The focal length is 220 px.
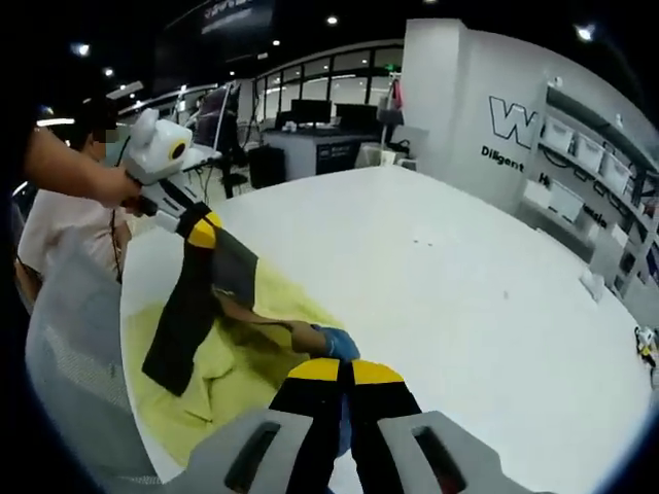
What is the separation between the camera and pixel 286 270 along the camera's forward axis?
1.160 feet

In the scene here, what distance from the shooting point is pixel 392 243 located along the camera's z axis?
0.446m

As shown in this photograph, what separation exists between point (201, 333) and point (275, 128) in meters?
2.865

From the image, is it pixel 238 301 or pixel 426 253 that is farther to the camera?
pixel 426 253

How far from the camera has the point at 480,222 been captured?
590mm

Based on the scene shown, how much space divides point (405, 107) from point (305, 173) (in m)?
1.438

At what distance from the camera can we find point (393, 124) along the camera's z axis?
2.143 m

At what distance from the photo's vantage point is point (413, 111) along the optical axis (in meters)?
2.015

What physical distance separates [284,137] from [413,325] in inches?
98.46

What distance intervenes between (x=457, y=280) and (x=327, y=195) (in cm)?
43.2

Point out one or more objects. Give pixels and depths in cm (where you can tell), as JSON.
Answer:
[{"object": "person", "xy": [62, 211]}, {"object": "hanging navy panel", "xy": [191, 314], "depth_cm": 24.0}, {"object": "table", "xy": [453, 288], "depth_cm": 34.8}, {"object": "yellow cloth", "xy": [232, 386], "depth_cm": 19.0}]

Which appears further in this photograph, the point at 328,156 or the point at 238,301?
the point at 328,156

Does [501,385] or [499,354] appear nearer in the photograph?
[501,385]

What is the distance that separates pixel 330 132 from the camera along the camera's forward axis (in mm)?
2190

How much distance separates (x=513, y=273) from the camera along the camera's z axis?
1.301 ft

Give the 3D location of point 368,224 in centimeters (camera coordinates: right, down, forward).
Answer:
(6.1, -7.5, 49.9)

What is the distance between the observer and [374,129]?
2479 mm

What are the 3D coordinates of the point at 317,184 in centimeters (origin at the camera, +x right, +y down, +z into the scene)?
(-8.0, -24.1, 69.5)
